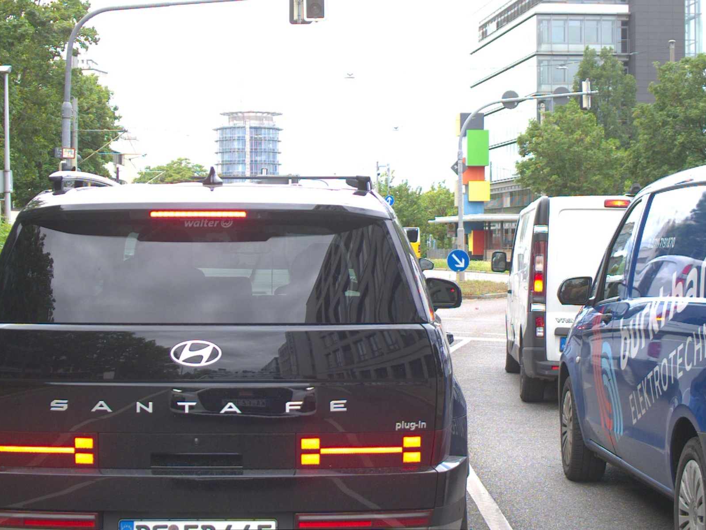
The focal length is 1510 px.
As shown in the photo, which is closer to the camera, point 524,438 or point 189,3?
point 524,438

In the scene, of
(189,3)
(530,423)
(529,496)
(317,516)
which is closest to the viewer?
(317,516)

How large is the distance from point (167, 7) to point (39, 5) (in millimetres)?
22230

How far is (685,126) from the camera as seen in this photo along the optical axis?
215ft

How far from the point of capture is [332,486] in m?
4.95

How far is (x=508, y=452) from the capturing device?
35.6 ft

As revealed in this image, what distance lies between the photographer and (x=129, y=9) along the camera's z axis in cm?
2871

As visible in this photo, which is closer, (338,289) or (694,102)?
(338,289)

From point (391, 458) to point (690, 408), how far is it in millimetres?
2008

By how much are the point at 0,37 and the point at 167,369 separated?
43731 millimetres

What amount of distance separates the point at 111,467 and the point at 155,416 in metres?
0.23

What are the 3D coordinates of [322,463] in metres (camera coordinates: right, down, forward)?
(-0.10, 0.65, 4.97)

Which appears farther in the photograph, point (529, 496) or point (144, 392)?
point (529, 496)

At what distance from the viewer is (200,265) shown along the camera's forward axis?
24.1 ft

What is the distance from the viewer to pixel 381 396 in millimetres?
5055

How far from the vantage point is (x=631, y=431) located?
7.96 m

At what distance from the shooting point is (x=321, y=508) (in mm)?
4923

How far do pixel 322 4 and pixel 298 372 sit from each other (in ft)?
76.8

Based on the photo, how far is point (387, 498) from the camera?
493 centimetres

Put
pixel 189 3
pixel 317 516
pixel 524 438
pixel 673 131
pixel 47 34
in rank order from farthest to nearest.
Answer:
pixel 673 131
pixel 47 34
pixel 189 3
pixel 524 438
pixel 317 516

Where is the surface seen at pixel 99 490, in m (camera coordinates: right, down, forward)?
(-0.82, 0.73, 4.90)

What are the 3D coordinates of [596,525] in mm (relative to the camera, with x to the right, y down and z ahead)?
(1317, 1400, 8221)

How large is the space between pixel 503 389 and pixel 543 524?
752 centimetres
